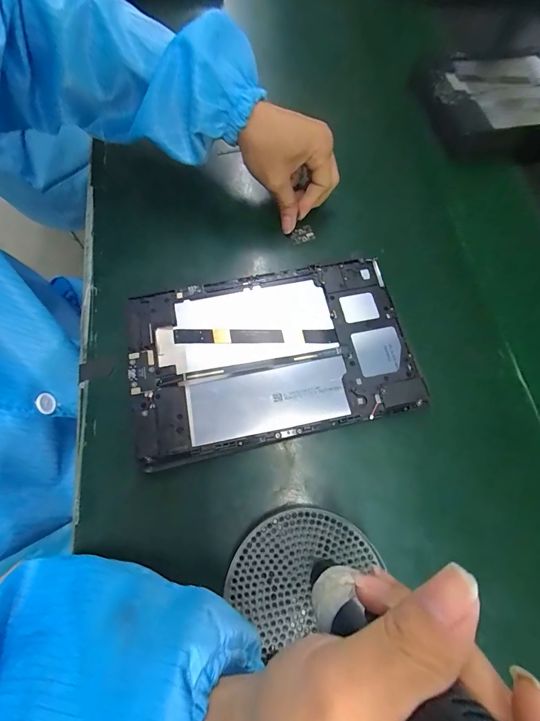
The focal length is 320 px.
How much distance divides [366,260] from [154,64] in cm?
23.6

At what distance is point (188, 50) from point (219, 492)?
34.0cm

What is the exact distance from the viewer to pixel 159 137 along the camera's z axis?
0.289 meters

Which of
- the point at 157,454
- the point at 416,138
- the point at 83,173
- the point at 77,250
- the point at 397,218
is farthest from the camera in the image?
the point at 77,250

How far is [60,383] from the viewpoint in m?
0.306

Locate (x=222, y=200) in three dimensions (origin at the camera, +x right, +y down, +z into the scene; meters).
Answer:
(-0.055, -0.187, 0.376)

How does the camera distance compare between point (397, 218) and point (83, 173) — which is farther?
point (397, 218)

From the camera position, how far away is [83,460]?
0.264 metres

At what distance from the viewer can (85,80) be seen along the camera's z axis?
0.267 meters

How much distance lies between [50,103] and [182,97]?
0.436ft

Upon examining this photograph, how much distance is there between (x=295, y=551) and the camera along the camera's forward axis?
23.5 cm

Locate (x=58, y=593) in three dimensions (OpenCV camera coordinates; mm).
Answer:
(-142, 156, 216)

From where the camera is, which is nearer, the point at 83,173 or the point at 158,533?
the point at 158,533

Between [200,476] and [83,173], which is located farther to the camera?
[83,173]

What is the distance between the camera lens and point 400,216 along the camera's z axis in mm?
637

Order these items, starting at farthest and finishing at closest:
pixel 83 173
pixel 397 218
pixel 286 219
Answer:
pixel 397 218 → pixel 83 173 → pixel 286 219

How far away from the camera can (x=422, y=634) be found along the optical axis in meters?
0.101

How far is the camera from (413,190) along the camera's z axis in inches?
21.84

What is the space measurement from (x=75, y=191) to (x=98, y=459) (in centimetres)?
57.7

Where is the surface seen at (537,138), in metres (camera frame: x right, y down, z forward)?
(0.337, -0.279, 0.404)

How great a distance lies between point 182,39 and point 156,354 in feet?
0.791

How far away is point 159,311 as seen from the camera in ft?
0.939
